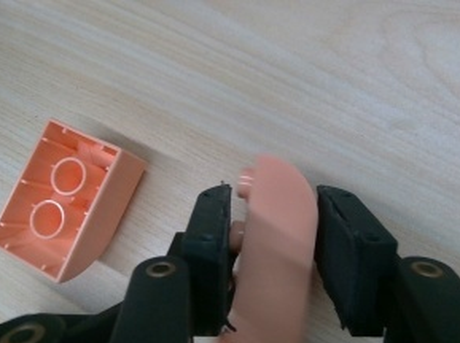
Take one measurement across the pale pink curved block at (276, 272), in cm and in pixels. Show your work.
Physical size ~ 1.8 cm
Opposite edges: (238, 267), (311, 278)
Apparent size = sqrt((311 - 238)**2 + (278 - 267)**2) = 74 px
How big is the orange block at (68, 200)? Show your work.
Physical size ~ 4.7 cm
Opposite edges: (36, 267), (99, 140)
Apparent size = sqrt((99 - 36)**2 + (267 - 140)**2) = 142 px
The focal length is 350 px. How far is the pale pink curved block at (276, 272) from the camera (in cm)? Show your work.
Distance = focal length * physical size / apparent size = 350 * 1.8 / 74 = 8.5 cm
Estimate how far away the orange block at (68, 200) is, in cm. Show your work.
Distance = focal length * physical size / apparent size = 350 * 4.7 / 142 = 11.6 cm
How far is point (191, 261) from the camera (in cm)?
7.4
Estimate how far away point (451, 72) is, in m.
0.124
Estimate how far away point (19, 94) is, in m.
0.152
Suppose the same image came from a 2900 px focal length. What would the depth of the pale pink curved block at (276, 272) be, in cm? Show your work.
Distance = focal length * physical size / apparent size = 2900 * 1.8 / 74 = 70.5 cm
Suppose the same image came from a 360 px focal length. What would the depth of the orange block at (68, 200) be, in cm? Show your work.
Distance = focal length * physical size / apparent size = 360 * 4.7 / 142 = 11.9 cm
